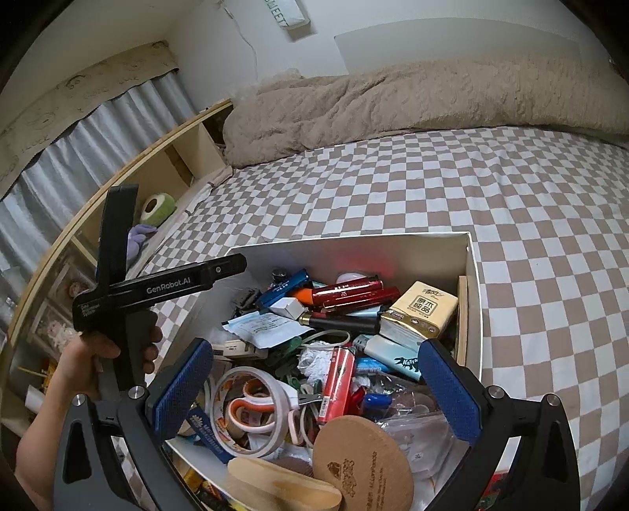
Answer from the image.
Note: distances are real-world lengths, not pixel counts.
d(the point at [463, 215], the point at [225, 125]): 100 cm
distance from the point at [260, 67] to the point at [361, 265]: 116 cm
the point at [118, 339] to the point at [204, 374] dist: 13 cm
